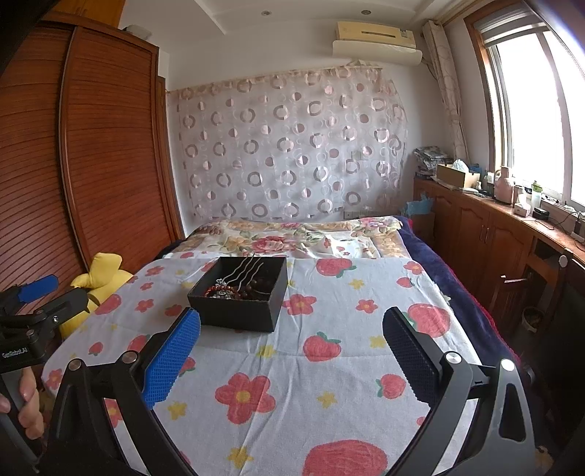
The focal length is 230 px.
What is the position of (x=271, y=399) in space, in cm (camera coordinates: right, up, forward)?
(-2.2, -16.5, 20.4)

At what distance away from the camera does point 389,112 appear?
5.633 feet

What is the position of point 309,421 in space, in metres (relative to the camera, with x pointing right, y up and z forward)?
(0.018, -0.175, 0.175)

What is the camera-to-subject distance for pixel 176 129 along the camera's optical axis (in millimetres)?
1900

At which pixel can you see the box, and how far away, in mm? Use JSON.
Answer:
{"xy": [239, 292], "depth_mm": 370}

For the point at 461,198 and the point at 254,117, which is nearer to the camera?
the point at 461,198

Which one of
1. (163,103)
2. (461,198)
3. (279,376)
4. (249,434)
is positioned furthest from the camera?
(163,103)

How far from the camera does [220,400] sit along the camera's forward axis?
7.94 inches

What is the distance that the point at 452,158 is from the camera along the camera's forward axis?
5.228ft

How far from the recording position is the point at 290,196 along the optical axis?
2158mm

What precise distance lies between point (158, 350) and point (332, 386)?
0.209m

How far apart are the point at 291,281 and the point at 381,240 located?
0.896m

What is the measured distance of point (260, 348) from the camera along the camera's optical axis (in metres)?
0.276

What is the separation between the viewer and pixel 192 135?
193.6 cm

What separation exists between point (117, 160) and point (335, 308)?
3.839ft

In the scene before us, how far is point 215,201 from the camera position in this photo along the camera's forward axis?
7.277 feet

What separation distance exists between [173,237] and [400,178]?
205.4cm

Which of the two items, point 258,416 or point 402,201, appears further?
point 402,201
